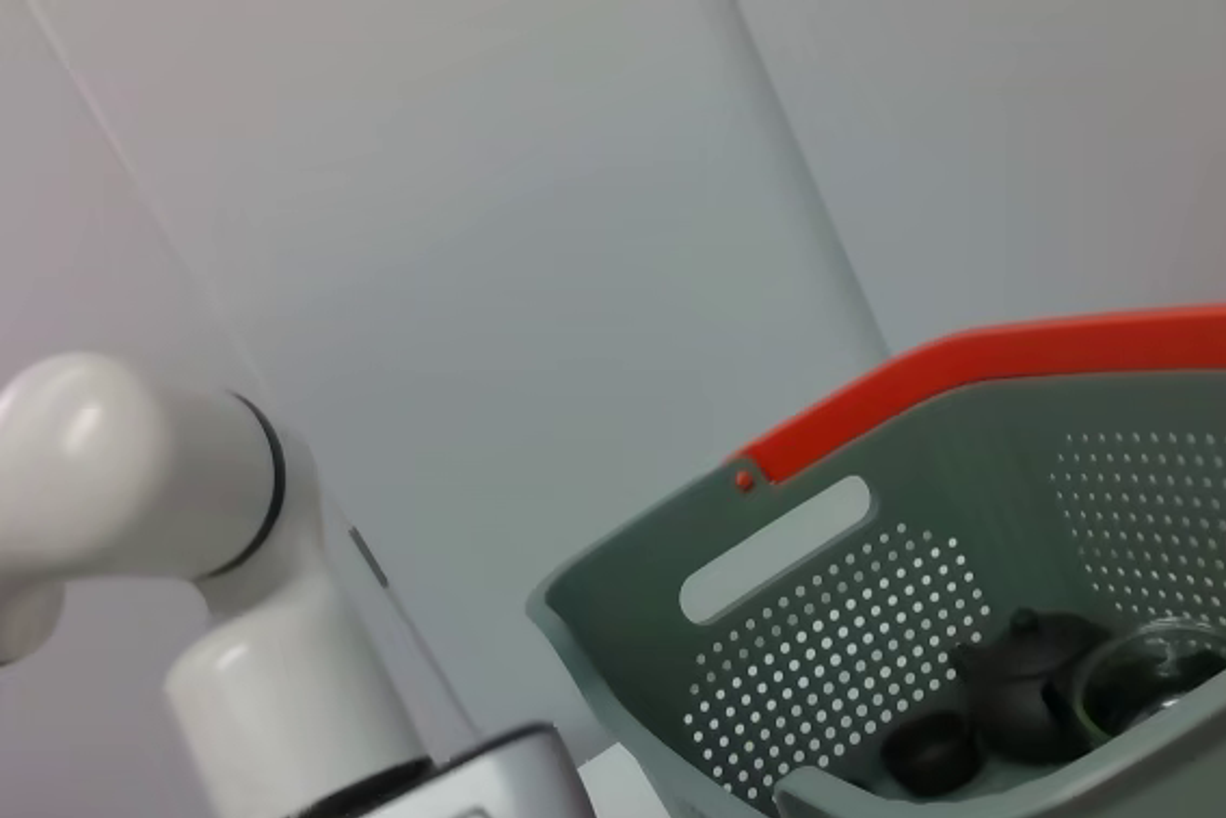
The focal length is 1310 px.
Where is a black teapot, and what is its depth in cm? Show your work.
Location: (1017, 676)
Endpoints: (1010, 755), (1037, 613)
Size in pixels = sqrt((1037 - 1010)^2 + (755 - 613)^2) = 145 px
Actual size ≈ 6.8 cm
Depth = focal length * actual size / size in pixels = 1310 * 6.8 / 145 = 61.4 cm
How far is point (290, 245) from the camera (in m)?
0.758
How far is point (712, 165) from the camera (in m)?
0.826
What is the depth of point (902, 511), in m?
0.621
